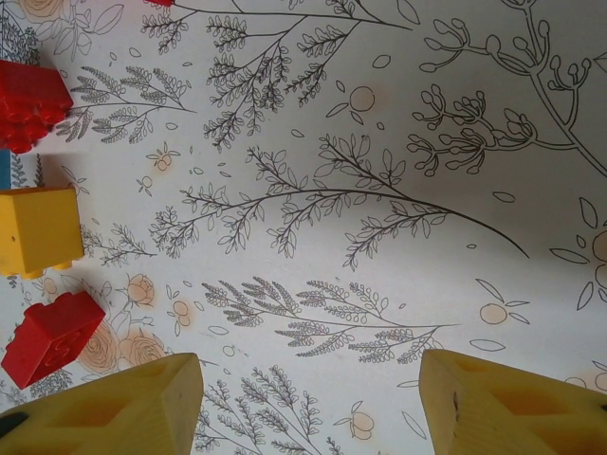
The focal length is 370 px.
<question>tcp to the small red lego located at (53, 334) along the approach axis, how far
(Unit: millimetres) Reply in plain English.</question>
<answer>Along where the gripper points, the separation between its tips and the small red lego located at (53, 334) is 75 millimetres.</answer>
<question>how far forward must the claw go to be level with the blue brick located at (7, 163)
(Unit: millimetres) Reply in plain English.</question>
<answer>Projected onto the approach axis, the distance from the fingertips to the blue brick located at (7, 163) comes to 139 millimetres.</answer>
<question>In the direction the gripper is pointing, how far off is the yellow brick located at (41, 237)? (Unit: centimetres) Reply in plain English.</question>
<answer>Ignoring sideways offset, the yellow brick located at (41, 237) is ahead of the fingertips along the gripper's pointing direction by 9.3 centimetres.</answer>
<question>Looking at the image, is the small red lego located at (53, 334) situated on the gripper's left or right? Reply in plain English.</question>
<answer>The small red lego located at (53, 334) is positioned to the gripper's left.</answer>
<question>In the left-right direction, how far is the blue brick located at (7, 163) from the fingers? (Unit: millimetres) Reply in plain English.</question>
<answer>With respect to the gripper tips, the lateral displacement of the blue brick located at (7, 163) is 173 millimetres left.</answer>
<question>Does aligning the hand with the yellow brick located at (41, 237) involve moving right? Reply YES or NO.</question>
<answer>NO.</answer>
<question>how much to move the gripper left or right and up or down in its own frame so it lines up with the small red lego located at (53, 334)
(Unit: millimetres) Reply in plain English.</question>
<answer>Aligning the claw with the small red lego located at (53, 334) in the gripper's frame takes 127 millimetres left and 54 millimetres down.</answer>
